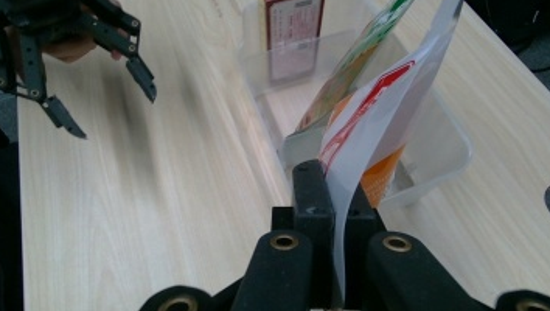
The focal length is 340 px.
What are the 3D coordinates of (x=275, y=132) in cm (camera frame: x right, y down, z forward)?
(0.1, -2.5, 37.8)

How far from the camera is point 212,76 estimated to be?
0.417 metres

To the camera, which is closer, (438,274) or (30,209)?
(438,274)

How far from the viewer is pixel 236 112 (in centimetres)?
39.1

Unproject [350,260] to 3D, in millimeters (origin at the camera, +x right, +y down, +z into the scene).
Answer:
(18, 25, 80)

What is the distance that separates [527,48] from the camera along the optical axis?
1354mm

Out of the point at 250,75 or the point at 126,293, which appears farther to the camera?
the point at 250,75

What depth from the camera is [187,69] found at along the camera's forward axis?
1.393 ft

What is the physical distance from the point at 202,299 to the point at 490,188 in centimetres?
37.0

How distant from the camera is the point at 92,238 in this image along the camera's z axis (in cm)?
32.5

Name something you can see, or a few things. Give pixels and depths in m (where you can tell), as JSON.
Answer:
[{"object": "bag", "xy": [370, 123]}, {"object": "bin", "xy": [432, 142], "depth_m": 0.304}]

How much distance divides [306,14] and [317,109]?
10.4 centimetres

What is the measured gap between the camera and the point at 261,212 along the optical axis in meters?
0.332

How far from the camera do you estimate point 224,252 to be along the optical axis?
0.315 meters

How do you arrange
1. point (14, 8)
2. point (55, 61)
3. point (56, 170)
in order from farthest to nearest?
point (55, 61), point (56, 170), point (14, 8)

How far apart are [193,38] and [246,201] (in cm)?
24.2

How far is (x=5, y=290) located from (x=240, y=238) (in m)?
0.252

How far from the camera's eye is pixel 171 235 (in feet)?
1.065
